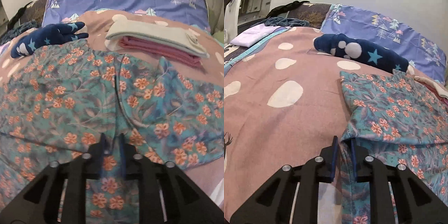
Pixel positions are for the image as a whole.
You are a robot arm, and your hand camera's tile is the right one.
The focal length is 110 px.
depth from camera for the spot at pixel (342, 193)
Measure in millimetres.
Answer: 83 mm.
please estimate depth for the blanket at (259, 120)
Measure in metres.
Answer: 0.125 m.
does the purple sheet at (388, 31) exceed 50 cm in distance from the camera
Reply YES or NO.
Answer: YES.
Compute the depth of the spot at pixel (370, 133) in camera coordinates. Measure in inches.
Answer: 4.7 in.
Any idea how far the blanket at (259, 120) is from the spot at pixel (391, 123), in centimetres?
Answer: 19.6 cm.
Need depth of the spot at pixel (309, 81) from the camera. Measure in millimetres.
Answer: 202 mm.
